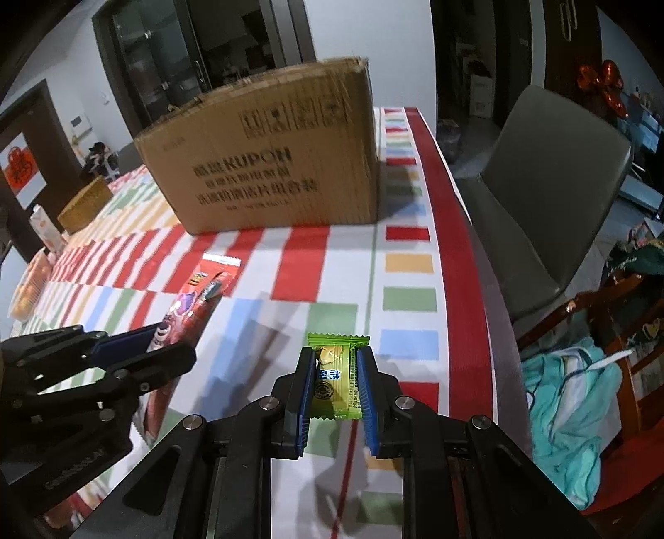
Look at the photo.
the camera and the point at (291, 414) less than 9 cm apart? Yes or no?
yes

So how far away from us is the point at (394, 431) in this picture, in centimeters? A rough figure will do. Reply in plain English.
The point at (394, 431) is at a depth of 7 cm.

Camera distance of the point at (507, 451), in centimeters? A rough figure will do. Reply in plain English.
The point at (507, 451) sits 5 cm from the camera.

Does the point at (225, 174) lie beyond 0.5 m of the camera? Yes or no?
no

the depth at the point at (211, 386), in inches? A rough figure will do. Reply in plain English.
The point at (211, 386) lies at roughly 7 in from the camera.

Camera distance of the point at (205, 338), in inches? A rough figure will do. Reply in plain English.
Looking through the camera, the point at (205, 338) is about 8 in away.

